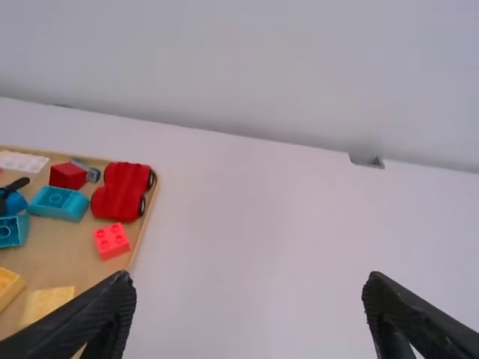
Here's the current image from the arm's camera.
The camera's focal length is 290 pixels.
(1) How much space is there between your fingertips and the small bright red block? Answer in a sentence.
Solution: The small bright red block is located 0.284m from the end effector's fingertips.
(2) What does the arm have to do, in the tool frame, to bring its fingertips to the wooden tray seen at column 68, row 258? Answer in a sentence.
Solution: In the end effector's own frame, reaching the wooden tray seen at column 68, row 258 takes a move of 0.202m left, 0.150m down and 0.187m forward.
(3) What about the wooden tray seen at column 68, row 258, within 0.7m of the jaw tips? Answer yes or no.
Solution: yes
